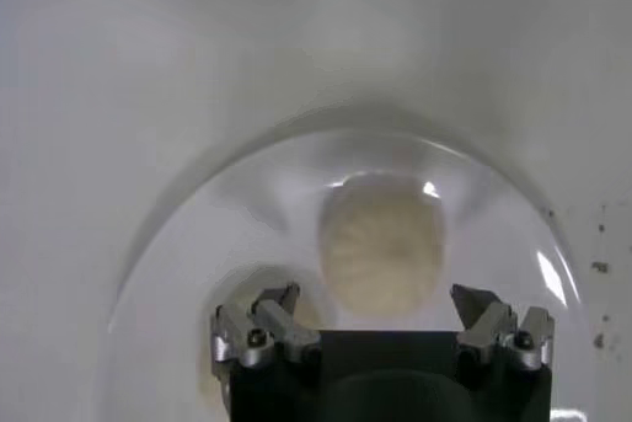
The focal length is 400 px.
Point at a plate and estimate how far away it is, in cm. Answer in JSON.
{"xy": [242, 229], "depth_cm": 25.9}
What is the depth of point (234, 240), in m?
0.259
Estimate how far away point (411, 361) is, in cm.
14.6
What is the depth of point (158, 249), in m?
0.244
